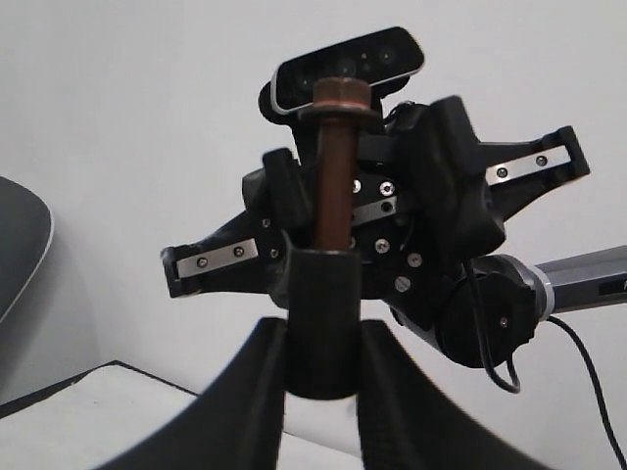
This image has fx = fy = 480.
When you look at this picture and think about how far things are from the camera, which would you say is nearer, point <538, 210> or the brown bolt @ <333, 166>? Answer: The brown bolt @ <333, 166>
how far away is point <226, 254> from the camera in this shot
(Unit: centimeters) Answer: About 19.5 cm
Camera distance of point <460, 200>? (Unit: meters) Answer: About 0.149 m
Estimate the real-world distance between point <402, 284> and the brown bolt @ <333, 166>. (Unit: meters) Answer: About 0.109 m
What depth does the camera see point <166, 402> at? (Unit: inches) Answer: About 29.6 in
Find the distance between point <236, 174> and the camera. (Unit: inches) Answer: About 30.3 in
